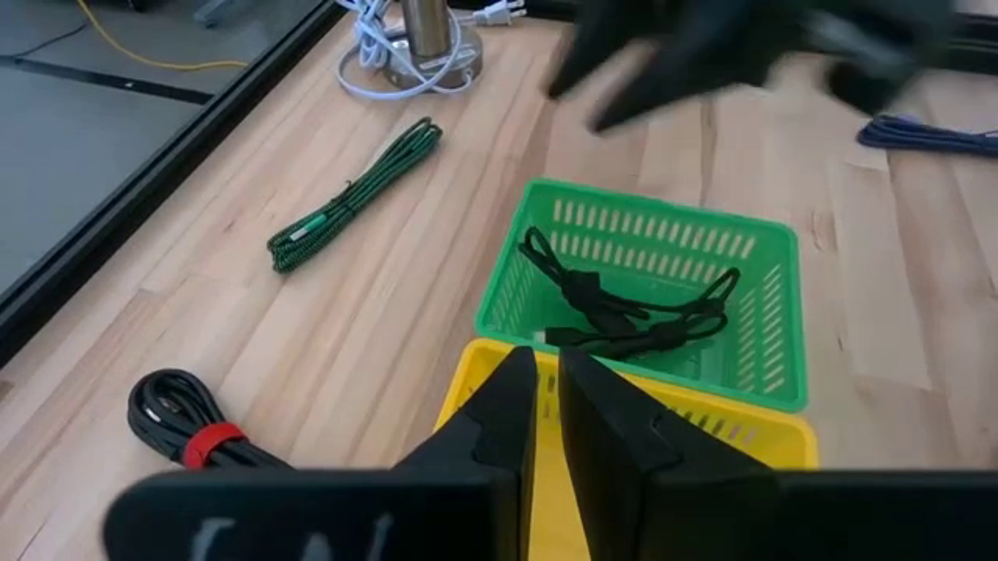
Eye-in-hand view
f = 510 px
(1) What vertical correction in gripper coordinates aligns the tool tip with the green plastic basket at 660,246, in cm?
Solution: 2.7 cm down
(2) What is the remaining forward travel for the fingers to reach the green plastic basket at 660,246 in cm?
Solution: 19.9 cm
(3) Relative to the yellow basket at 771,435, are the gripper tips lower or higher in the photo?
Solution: higher
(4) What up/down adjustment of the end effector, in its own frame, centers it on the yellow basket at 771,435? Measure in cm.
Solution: 8.0 cm down
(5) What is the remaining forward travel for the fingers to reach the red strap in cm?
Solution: 10.8 cm
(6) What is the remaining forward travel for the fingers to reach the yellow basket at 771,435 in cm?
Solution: 8.5 cm
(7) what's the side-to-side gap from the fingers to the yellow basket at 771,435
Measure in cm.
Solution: 10.5 cm to the right
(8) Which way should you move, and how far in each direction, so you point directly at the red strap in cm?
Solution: 15.1 cm to the left and 9.7 cm down
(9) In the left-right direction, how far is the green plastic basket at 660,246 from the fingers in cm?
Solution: 8.4 cm to the right
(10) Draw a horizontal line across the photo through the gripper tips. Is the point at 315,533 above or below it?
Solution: below
